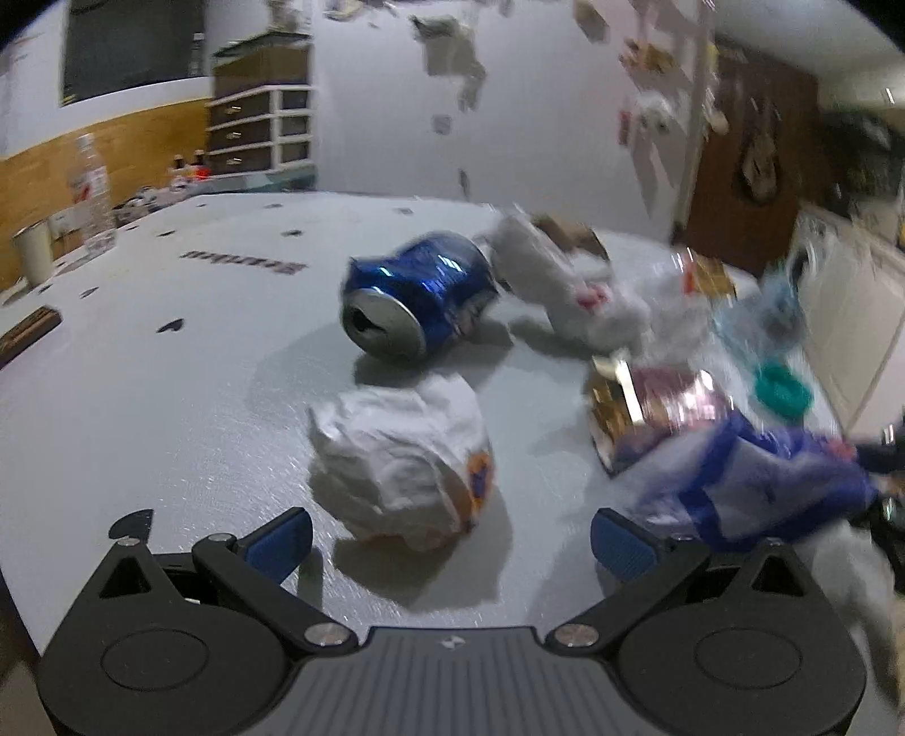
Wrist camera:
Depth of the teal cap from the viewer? Roughly 23.7 cm
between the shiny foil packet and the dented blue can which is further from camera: The dented blue can
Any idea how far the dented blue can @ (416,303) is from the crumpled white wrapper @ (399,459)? Roughly 11.2 cm
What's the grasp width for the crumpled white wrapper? Roughly 6.7 cm
